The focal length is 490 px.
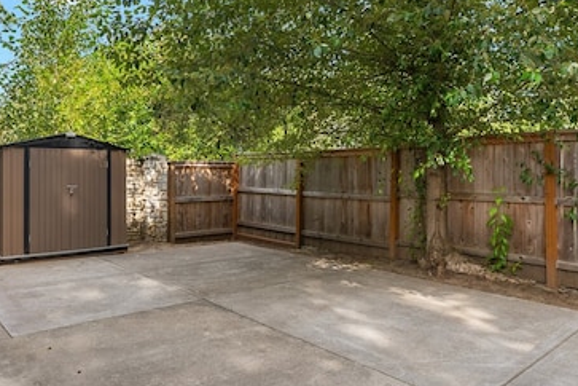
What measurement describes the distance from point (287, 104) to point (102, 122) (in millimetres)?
5160

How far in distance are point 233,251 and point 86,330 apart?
3.81 metres

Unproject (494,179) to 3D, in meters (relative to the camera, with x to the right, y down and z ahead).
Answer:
(2.31, -0.17, 5.50)

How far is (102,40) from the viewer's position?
930 centimetres

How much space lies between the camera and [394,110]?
5368 millimetres

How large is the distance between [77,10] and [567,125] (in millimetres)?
8147

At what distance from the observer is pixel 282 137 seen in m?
6.76

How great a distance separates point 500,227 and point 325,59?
8.72 ft

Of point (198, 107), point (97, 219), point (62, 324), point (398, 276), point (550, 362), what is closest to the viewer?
point (550, 362)

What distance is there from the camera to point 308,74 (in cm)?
542

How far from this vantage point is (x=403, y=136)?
5441mm

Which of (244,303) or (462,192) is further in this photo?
(462,192)

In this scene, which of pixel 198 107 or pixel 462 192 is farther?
pixel 462 192

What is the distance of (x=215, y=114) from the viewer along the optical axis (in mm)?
4966

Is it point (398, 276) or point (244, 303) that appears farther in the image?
point (398, 276)

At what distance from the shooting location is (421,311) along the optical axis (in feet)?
14.3

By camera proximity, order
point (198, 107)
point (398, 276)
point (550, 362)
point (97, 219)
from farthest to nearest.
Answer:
point (97, 219), point (398, 276), point (198, 107), point (550, 362)

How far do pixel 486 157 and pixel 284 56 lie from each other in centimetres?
259

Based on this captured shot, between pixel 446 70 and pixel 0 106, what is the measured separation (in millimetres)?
8361

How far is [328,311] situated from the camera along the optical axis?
14.2 ft

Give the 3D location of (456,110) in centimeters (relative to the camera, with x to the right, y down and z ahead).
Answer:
(185, -92, 532)

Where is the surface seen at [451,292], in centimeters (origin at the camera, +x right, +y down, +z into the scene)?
(163, 98, 502)

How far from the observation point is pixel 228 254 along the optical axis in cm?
726
